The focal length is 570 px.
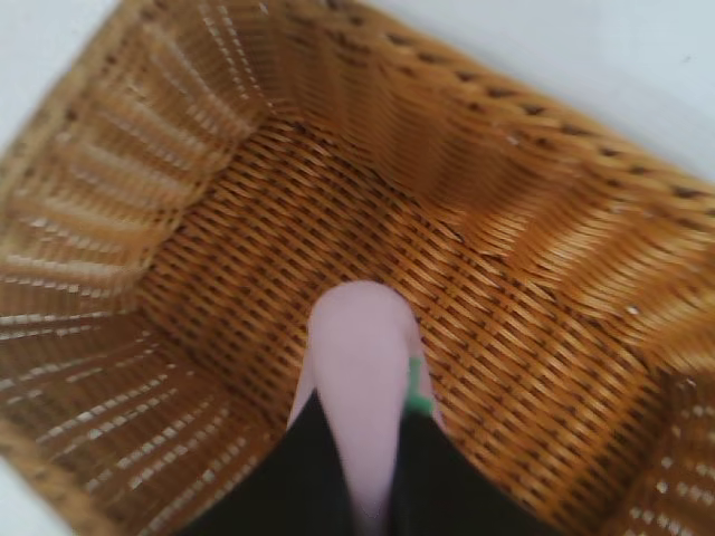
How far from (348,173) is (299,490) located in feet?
0.54

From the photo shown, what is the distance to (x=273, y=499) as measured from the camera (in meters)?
0.07

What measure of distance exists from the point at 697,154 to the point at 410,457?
188 millimetres

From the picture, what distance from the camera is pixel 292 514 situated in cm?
6.7

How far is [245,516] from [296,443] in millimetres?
19

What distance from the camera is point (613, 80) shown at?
0.726 ft

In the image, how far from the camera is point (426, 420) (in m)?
0.09

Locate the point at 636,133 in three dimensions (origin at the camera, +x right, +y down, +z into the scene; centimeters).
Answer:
(10.4, -4.6, 21.8)

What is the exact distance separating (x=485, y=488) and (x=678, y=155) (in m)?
0.19

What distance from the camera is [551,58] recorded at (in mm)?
225

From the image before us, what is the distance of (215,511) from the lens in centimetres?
6.9

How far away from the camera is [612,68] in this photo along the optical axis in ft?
0.73

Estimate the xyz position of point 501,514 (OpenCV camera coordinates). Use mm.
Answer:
(17, 31, 69)

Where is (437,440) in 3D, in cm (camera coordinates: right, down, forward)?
(1.2, 2.8, 8.7)

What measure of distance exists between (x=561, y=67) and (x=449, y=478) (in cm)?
19.1

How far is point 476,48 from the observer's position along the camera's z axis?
230 millimetres

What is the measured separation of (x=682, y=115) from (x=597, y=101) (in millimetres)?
31

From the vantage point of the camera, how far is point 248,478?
0.08 metres
